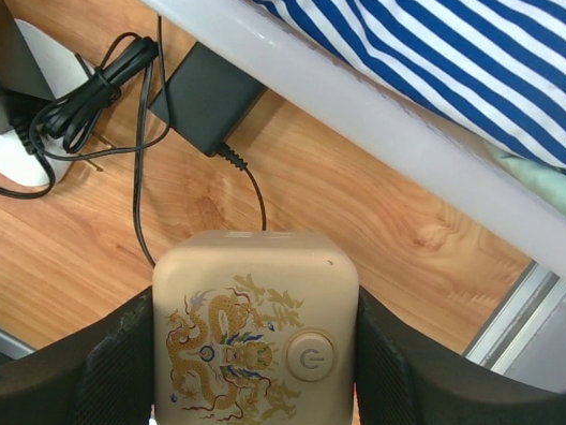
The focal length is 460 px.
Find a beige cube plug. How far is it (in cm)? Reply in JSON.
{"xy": [255, 291], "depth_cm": 11.3}
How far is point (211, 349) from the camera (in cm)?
11.4
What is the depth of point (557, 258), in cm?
13.5
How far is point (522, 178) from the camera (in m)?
0.203
